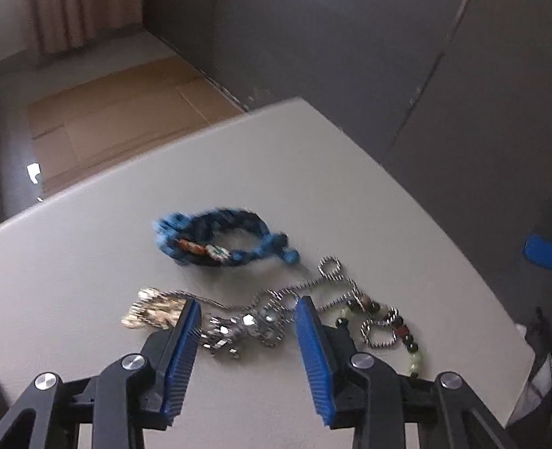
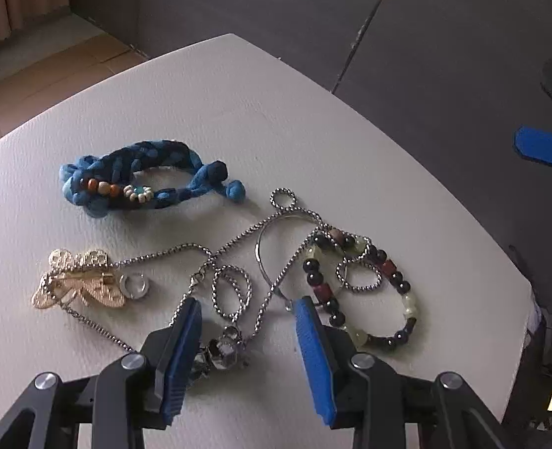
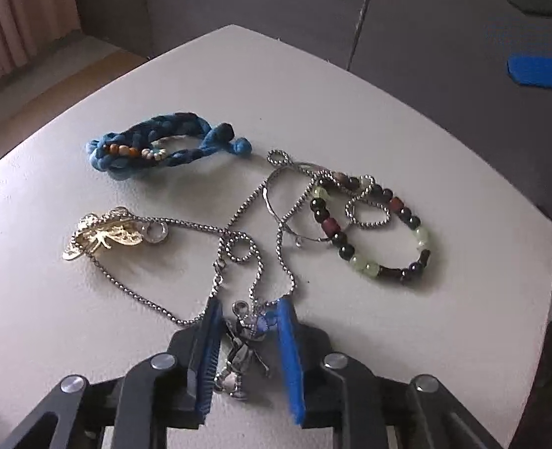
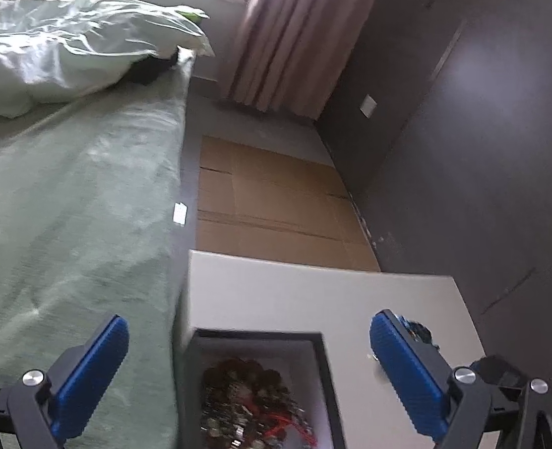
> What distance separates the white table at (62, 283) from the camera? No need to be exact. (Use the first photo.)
155 millimeters
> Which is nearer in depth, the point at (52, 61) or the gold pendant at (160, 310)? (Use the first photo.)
The gold pendant at (160, 310)
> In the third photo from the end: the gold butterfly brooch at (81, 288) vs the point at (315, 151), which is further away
The point at (315, 151)
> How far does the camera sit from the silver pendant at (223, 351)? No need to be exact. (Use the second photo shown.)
108 millimeters
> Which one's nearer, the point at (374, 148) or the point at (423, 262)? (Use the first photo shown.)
The point at (423, 262)
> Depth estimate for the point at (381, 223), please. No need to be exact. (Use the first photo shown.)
236 millimeters
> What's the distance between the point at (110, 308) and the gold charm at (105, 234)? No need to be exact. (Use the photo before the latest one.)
34 millimeters
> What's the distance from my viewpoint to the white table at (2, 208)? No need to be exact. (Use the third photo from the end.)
105 millimeters
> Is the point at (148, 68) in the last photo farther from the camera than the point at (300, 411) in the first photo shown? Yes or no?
Yes
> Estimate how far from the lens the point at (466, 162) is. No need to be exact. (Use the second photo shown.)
499 millimeters
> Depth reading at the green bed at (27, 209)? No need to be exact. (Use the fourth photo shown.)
254 millimeters
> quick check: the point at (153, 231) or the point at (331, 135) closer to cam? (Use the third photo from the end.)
The point at (153, 231)
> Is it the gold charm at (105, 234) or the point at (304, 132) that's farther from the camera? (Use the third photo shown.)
The point at (304, 132)
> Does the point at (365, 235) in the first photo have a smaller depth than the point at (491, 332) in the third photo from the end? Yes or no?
No
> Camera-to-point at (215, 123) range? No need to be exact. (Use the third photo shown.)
171 millimeters
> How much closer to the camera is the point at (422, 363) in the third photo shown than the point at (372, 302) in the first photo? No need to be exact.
82 millimeters
